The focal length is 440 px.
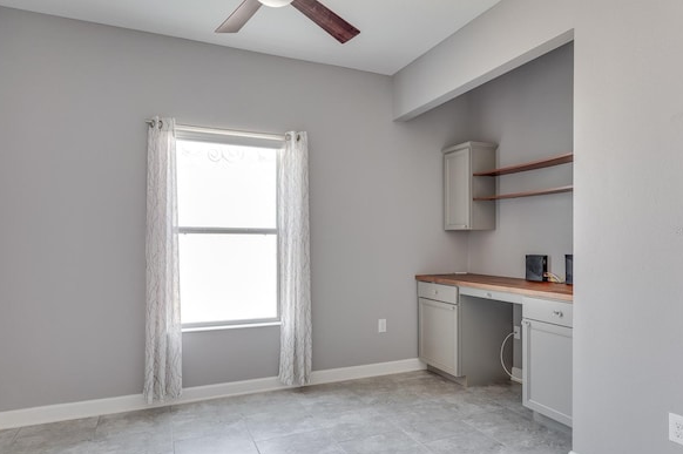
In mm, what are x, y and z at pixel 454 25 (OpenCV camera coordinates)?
(799, -1424, 3094)

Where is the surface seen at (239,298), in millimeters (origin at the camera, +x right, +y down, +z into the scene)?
(-820, 579, 3518)

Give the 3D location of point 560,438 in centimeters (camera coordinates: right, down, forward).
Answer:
(133, 128, 263)

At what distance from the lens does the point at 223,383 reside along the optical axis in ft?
11.1

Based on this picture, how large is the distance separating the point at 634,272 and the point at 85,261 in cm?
329

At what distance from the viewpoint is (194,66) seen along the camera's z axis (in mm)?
3377

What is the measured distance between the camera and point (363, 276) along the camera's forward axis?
3.94 metres

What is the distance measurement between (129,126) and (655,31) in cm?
317

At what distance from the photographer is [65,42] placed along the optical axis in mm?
3030

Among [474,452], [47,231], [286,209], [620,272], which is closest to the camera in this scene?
[620,272]

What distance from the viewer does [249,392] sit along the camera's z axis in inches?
136

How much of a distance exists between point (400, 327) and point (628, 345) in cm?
225

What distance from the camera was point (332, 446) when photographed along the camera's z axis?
2.54m

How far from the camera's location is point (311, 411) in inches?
122

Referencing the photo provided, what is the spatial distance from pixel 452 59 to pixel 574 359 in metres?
2.20

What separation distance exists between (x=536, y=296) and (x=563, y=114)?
1.53m

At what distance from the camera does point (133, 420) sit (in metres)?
2.93

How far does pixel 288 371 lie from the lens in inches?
137

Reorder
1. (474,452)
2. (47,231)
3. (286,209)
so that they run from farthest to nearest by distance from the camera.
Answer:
(286,209) → (47,231) → (474,452)

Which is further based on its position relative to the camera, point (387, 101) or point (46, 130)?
point (387, 101)

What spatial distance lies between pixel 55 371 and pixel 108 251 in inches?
34.0

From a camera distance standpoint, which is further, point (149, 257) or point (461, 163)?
point (461, 163)

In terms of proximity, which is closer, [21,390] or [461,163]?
[21,390]
